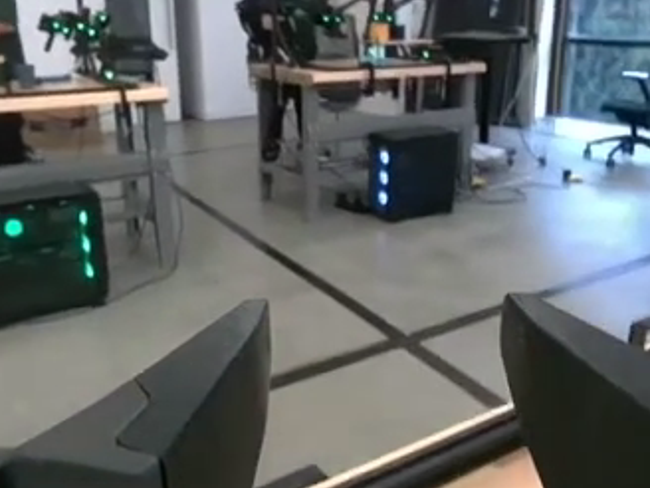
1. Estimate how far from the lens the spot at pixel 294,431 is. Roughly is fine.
185 centimeters.
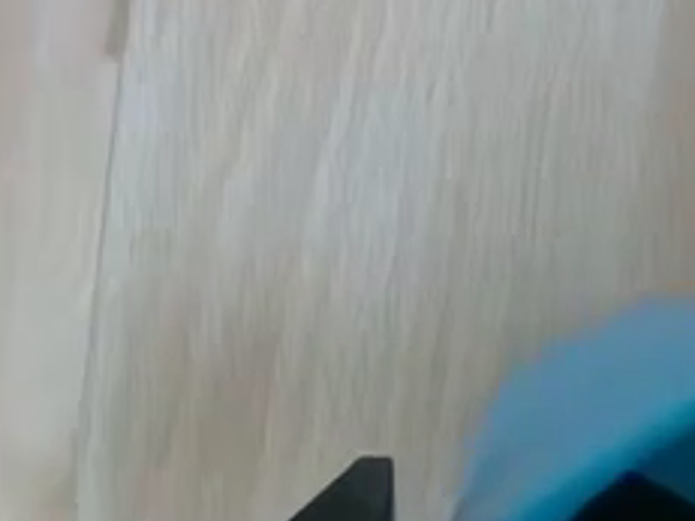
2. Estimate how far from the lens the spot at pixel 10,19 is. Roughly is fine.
32 centimeters.
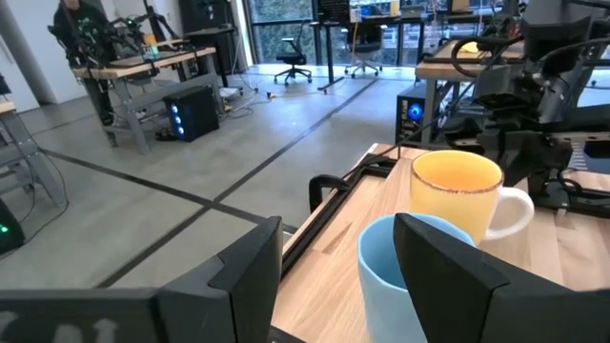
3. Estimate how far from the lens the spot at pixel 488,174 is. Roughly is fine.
31 centimeters.
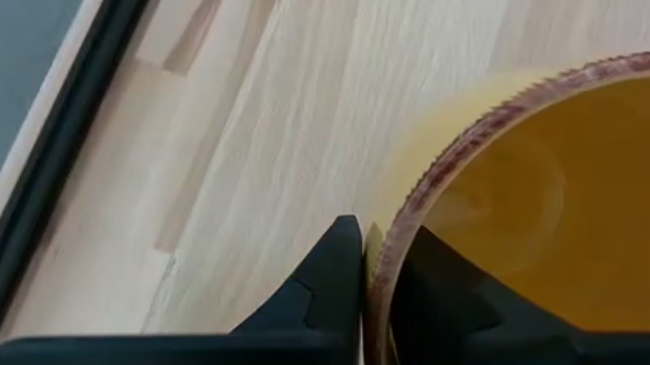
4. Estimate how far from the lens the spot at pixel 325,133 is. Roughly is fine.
19 centimeters.
